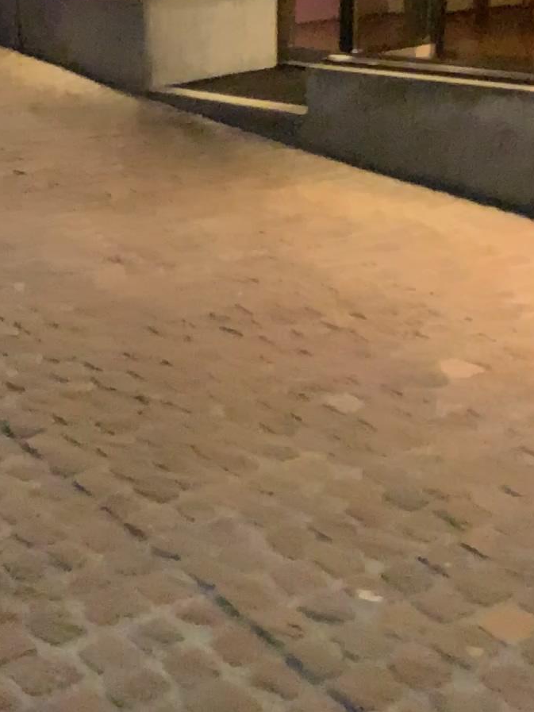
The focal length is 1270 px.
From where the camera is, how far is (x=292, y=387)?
3149 millimetres

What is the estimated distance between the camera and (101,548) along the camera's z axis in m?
2.43

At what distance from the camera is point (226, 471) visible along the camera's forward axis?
2735 millimetres

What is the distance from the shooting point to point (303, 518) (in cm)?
257

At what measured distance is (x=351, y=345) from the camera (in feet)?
11.2

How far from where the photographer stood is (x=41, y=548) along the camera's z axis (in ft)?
7.91

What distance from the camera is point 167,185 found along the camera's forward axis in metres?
4.74

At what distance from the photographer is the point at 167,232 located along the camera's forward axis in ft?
13.9
